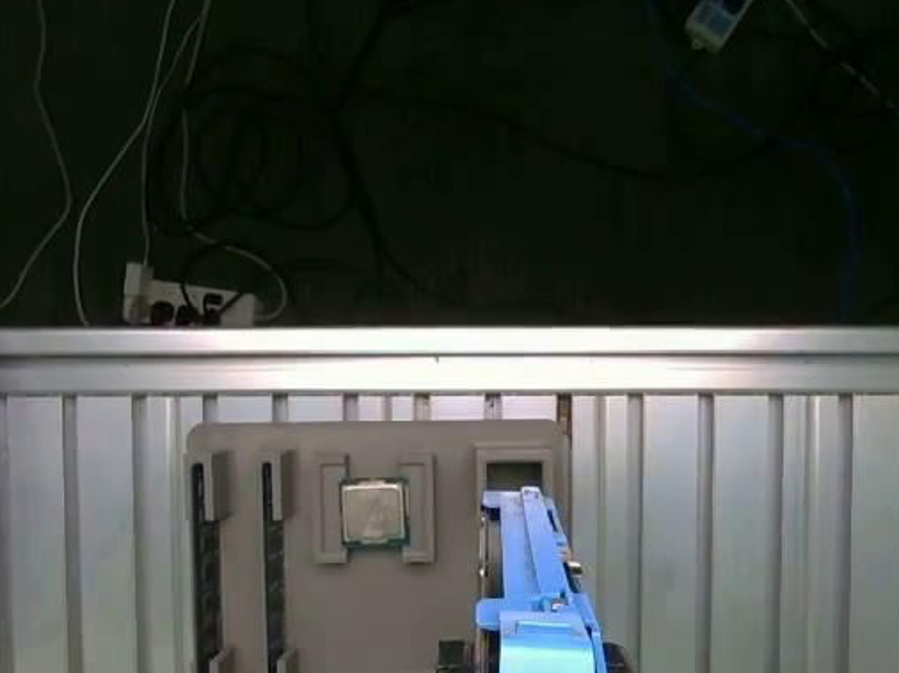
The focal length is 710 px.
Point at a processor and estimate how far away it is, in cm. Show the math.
Location: (373, 515)
Endpoints: (374, 478), (374, 547)
Span in the image = 547 − 478 = 69 px
Physical span ≈ 3.7 cm
Distance from the camera = focal length × physical span / span in the image = 710 × 3.7 / 69 = 38.1 cm
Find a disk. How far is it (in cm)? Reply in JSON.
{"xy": [535, 588], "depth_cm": 16.2}
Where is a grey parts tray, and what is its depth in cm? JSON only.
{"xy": [249, 473], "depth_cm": 38.6}
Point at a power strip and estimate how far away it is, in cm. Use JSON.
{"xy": [185, 297], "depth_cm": 119.9}
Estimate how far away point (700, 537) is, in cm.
40.2
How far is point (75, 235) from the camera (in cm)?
122.5
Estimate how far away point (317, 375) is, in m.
0.40
